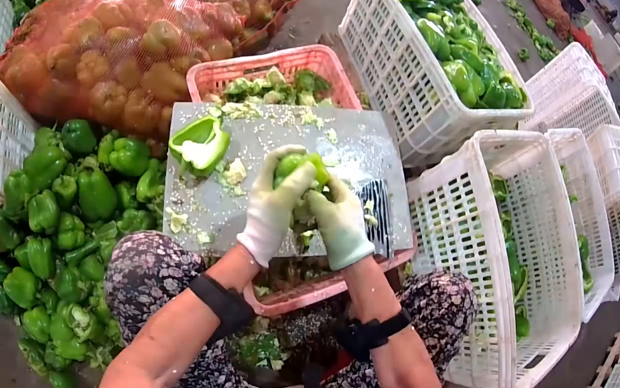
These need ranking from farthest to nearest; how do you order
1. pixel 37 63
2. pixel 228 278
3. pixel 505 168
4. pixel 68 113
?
pixel 505 168, pixel 68 113, pixel 37 63, pixel 228 278

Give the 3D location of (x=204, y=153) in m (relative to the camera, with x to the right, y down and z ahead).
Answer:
(-0.172, -0.067, 0.483)

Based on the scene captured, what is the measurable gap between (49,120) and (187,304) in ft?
2.33

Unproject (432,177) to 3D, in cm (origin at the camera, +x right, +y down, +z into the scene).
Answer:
(26.0, -3.1, 61.4)

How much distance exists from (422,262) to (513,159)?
1.249 ft

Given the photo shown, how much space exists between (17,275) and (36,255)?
3.24 inches

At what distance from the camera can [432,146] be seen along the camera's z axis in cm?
67.1

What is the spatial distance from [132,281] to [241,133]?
0.35 m

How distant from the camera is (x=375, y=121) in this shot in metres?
0.64

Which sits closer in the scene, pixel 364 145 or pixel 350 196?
pixel 350 196

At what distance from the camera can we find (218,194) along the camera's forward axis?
51.4 centimetres

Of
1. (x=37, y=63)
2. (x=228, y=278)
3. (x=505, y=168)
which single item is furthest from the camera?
(x=505, y=168)

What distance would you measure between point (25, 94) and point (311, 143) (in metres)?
0.75

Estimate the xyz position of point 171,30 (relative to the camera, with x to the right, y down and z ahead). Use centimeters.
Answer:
(-29.8, -36.5, 56.6)

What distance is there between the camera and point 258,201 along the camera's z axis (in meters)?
0.35

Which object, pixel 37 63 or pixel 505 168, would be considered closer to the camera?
pixel 37 63

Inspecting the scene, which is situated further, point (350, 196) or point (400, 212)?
point (400, 212)

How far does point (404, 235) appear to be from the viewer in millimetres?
578

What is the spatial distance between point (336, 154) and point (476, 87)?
343 mm

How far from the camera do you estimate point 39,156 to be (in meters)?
0.50

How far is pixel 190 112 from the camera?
1.767 feet

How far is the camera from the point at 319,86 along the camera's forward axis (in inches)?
28.89

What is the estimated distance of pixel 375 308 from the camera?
13.28 inches
